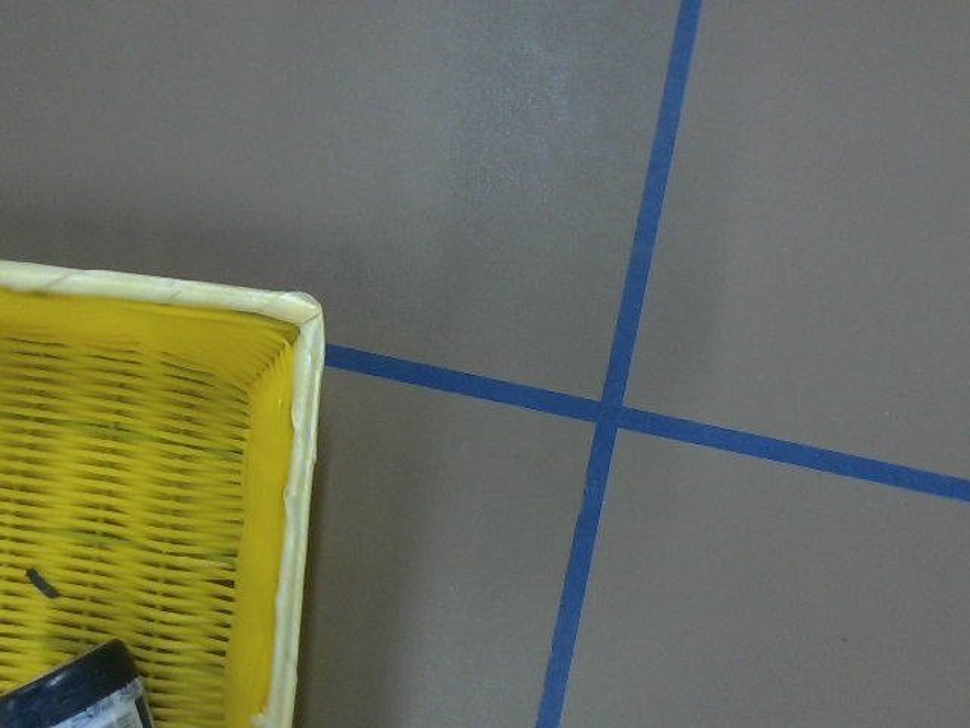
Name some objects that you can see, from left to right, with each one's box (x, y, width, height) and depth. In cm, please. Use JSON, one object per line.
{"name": "yellow plastic basket", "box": [0, 262, 324, 466], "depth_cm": 29.7}
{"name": "black cylindrical container", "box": [0, 640, 153, 88], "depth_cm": 26.0}

